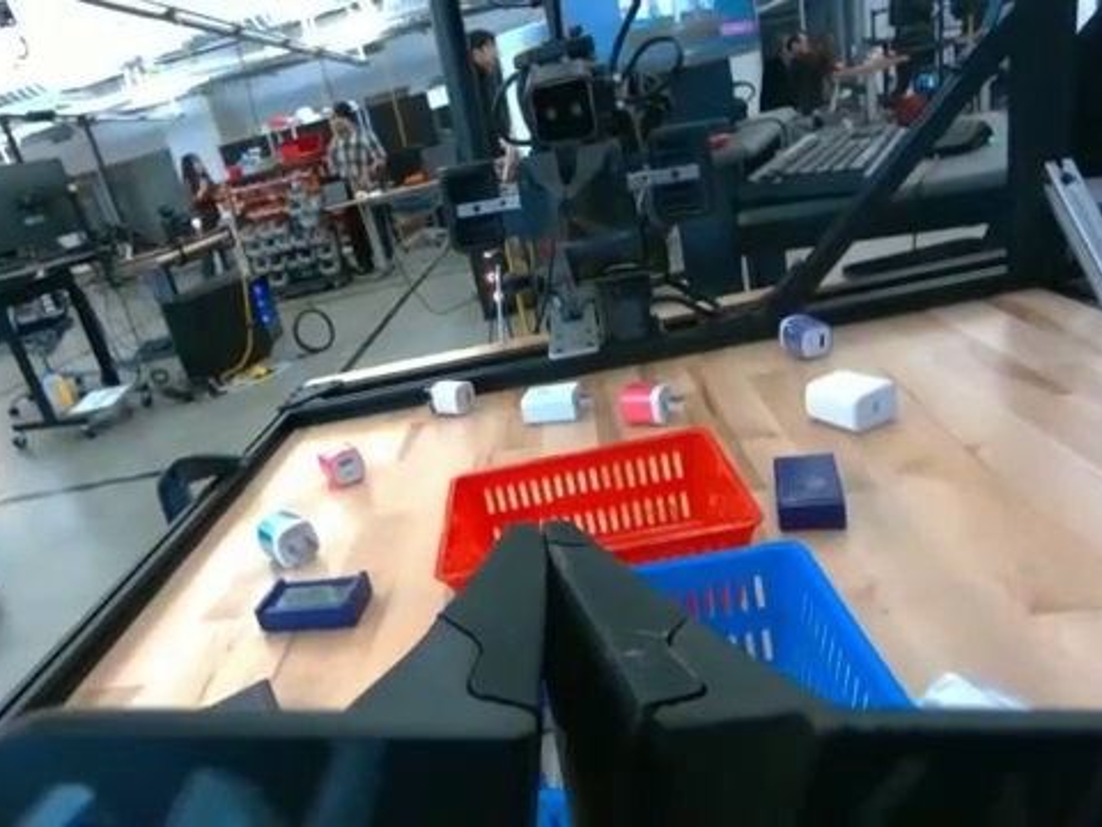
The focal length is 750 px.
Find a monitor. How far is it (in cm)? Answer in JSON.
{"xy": [14, 203], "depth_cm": 339.7}
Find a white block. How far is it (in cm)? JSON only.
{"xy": [850, 400], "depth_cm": 49.5}
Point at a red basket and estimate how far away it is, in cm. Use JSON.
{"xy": [653, 492], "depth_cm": 44.1}
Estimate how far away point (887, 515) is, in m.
0.409
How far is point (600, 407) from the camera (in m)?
0.649
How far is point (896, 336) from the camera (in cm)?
63.6
